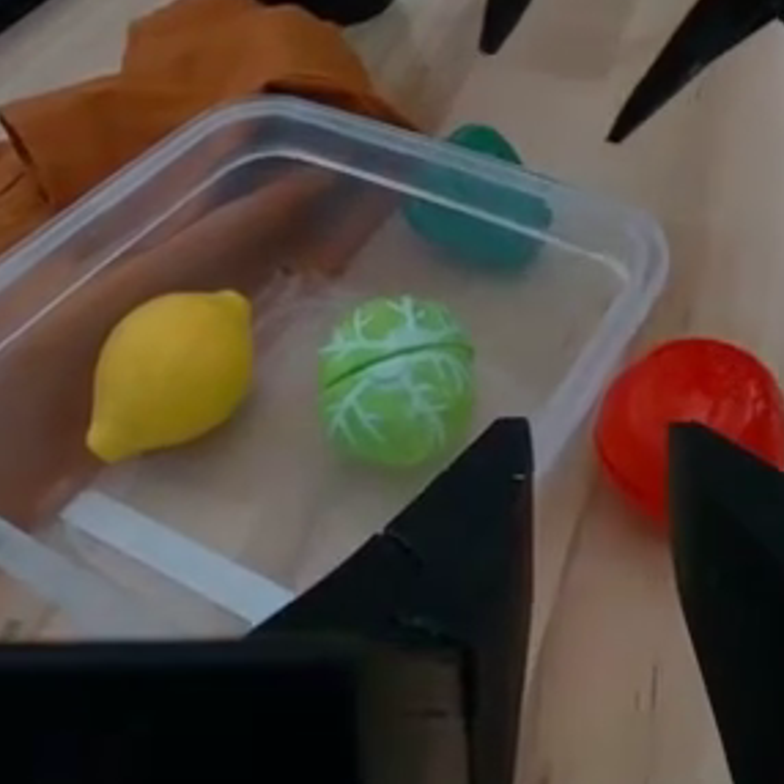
The yellow toy lemon at (176, 352) lies at a distance from the tupperware at (171, 541) of about 5.6 cm.
The scene depth at the yellow toy lemon is 26.4 cm.
To fit around the yellow toy lemon, the fingers should spread 4.4 cm.
